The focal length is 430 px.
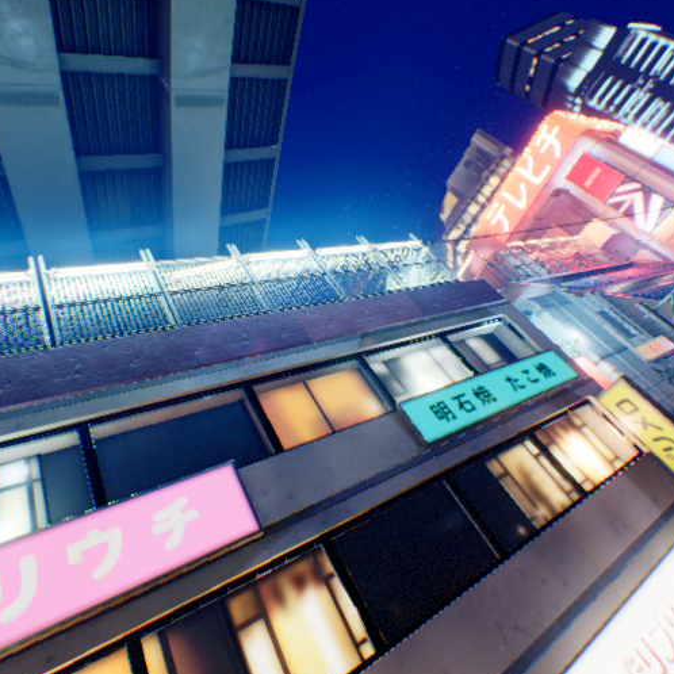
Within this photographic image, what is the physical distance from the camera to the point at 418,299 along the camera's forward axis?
38.7 ft

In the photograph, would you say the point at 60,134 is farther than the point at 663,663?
Yes

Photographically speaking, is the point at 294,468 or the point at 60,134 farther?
the point at 60,134

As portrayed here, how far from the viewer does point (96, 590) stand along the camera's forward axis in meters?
5.01

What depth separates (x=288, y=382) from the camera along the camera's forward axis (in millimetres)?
9095

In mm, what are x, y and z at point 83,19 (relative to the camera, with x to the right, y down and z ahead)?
(-8097, -10115, 12856)

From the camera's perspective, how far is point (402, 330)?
10633 mm

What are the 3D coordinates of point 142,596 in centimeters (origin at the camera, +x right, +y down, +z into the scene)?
(-236, 311, 526)

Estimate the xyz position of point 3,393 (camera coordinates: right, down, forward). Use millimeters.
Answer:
(-4998, 832, 6255)

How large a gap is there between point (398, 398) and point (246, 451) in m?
3.72

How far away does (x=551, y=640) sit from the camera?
22.0 ft

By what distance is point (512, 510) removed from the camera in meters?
8.88

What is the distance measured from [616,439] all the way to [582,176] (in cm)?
3753

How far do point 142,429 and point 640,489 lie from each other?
10.0 metres

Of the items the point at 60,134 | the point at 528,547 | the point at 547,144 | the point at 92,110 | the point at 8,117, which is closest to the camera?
the point at 528,547

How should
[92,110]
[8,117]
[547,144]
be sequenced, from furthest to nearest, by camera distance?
[547,144]
[92,110]
[8,117]

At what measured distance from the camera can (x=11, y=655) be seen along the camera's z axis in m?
4.52

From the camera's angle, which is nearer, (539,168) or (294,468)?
(294,468)

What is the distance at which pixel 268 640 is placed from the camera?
5961mm

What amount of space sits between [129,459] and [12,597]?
241 cm

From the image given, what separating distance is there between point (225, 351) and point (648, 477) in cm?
944

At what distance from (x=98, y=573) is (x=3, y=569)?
1.00 meters

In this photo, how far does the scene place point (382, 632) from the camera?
6.53 m
